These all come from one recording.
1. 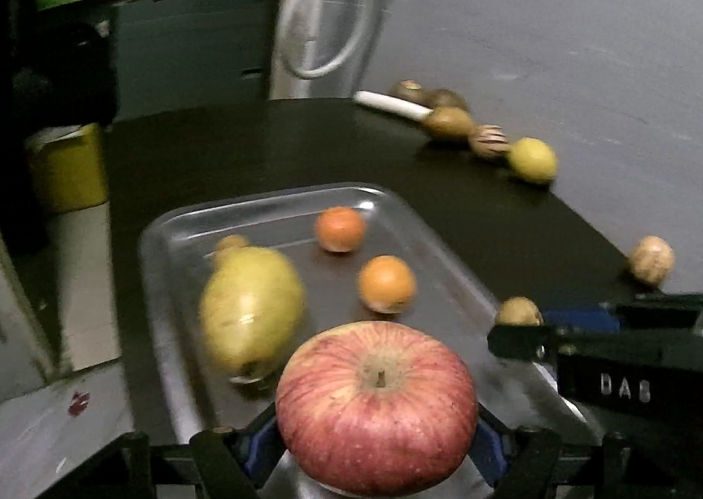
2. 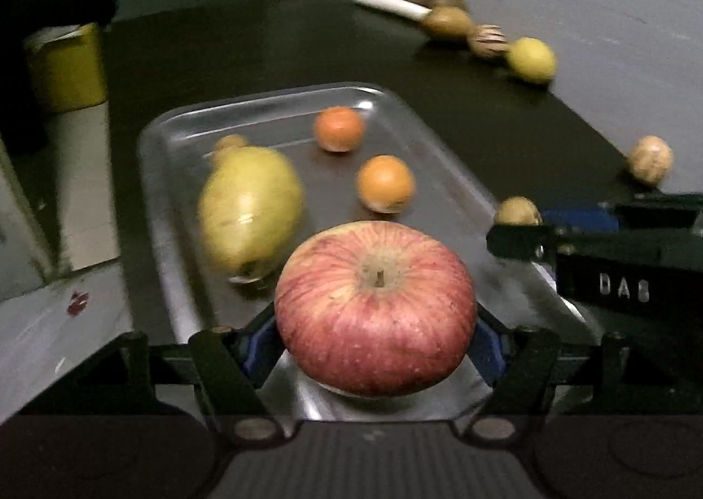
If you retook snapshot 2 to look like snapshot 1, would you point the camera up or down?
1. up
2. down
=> 1
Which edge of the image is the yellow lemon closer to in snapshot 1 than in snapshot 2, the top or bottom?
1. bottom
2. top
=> 1
